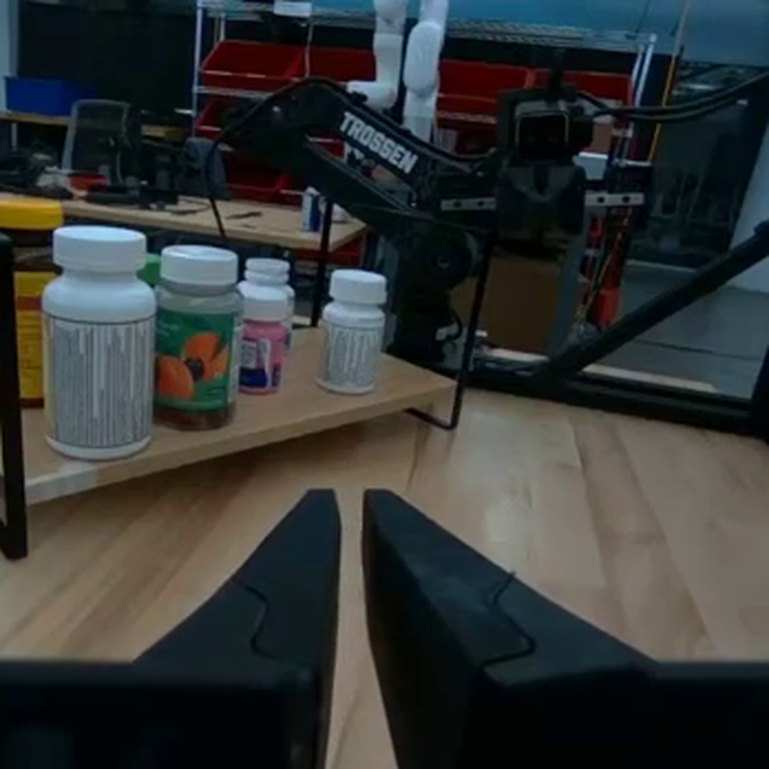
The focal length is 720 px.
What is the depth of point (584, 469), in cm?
61.0
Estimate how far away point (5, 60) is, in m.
4.469
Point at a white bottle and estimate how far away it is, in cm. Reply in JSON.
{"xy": [98, 299], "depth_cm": 39.0}
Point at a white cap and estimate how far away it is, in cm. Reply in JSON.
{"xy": [102, 250], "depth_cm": 38.6}
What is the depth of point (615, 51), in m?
3.705
